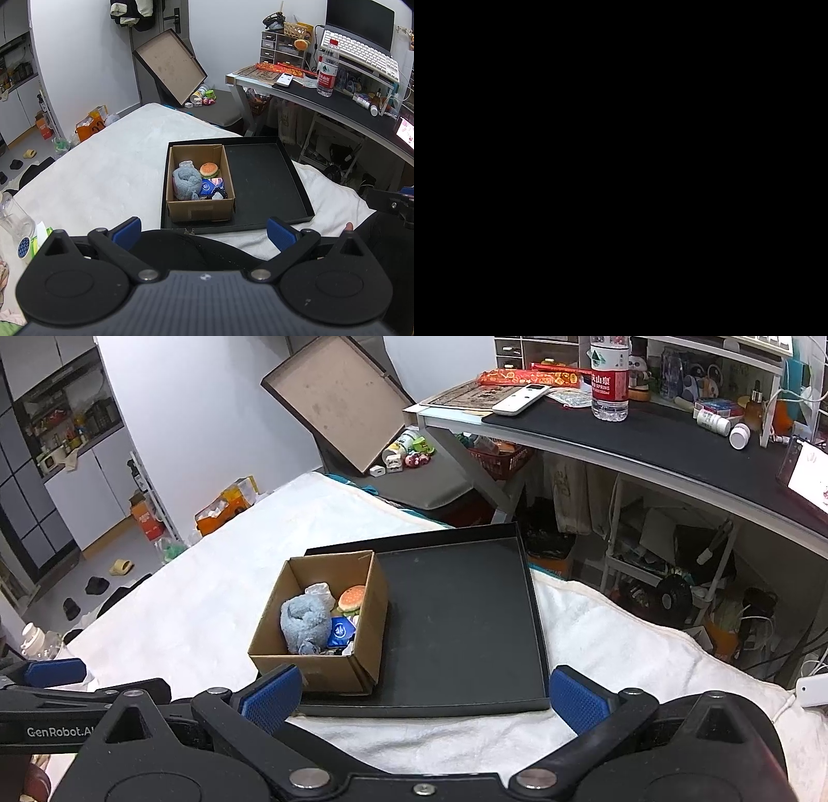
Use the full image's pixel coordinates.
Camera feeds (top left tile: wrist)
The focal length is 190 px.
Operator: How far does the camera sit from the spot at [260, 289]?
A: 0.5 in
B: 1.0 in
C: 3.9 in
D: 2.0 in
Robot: D
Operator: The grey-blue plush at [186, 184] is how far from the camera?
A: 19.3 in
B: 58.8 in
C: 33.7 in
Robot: A
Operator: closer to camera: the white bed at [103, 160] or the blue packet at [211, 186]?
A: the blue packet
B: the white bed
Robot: A
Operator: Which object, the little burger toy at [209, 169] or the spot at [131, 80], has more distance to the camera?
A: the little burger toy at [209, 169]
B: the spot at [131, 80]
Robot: B
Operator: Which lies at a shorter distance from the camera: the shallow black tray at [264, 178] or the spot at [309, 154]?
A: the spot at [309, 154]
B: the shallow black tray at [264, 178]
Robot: B
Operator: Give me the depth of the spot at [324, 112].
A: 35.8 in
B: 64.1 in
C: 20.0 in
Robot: C
